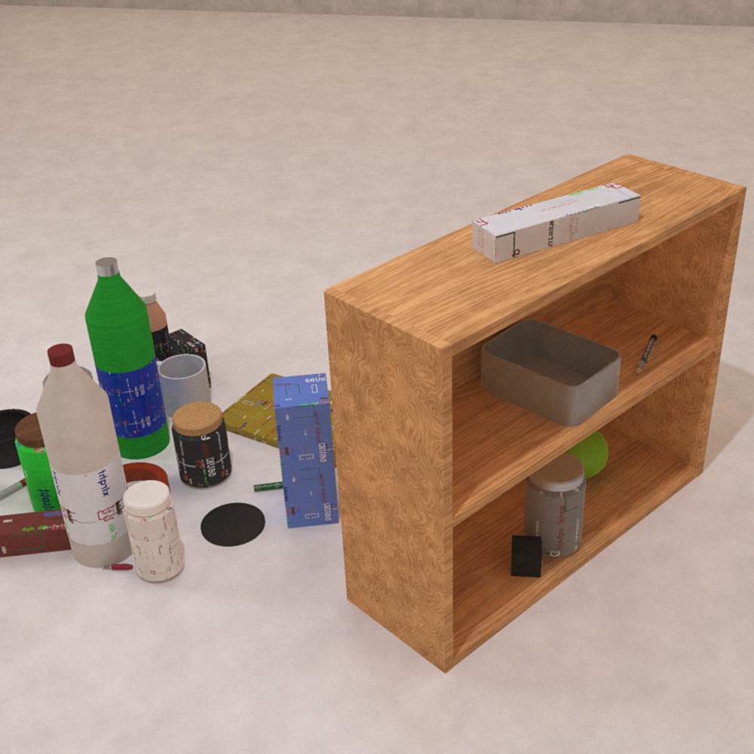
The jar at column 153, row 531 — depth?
1.33 meters.
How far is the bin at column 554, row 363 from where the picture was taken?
1.36 meters.
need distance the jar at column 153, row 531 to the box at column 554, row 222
0.62 meters.
